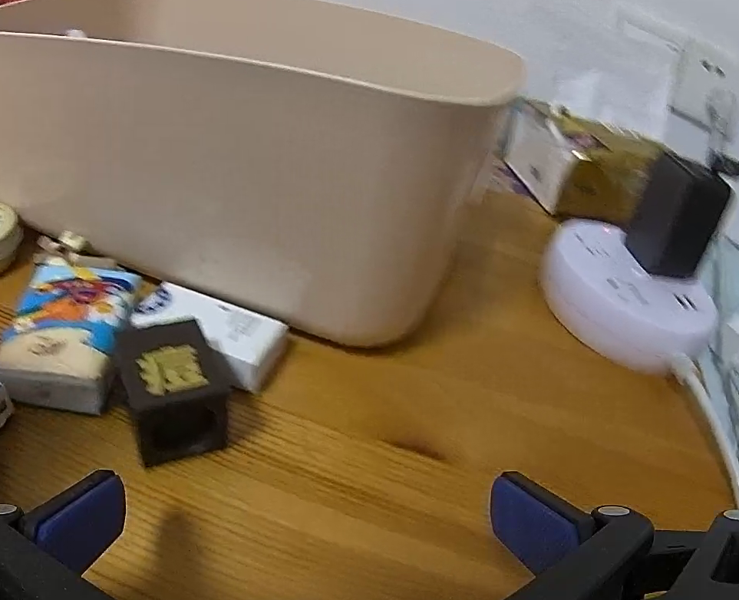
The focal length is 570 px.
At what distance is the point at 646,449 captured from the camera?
239 millimetres

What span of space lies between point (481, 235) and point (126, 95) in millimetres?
244

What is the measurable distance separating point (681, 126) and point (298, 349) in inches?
20.58

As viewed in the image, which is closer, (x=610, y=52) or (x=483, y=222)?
(x=483, y=222)

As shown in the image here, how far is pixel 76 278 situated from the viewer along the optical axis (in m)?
0.22

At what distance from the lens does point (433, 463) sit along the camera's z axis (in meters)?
0.21

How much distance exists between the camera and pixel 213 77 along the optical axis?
0.18 metres

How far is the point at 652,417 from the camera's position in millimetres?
258

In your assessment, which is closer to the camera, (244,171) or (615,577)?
(615,577)

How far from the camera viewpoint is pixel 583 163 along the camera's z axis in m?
0.40

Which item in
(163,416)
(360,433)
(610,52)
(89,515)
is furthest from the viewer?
(610,52)

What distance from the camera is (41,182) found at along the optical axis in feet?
0.79

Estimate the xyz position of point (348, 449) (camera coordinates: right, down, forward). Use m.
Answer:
(-0.008, 0.055, 0.208)

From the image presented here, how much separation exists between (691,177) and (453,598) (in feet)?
0.82

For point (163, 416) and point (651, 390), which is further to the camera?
point (651, 390)

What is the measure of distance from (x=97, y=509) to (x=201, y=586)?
0.212 feet

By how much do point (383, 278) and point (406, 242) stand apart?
0.02m

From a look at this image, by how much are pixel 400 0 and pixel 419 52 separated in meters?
0.26

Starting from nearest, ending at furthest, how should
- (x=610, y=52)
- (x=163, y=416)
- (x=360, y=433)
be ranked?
1. (x=163, y=416)
2. (x=360, y=433)
3. (x=610, y=52)

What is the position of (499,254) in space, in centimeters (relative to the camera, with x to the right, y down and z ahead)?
(8.2, -2.9, 35.5)

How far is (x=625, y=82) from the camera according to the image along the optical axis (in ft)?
1.43

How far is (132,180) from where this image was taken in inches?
8.66

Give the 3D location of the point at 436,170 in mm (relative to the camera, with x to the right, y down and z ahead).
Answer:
(23, -44, 192)
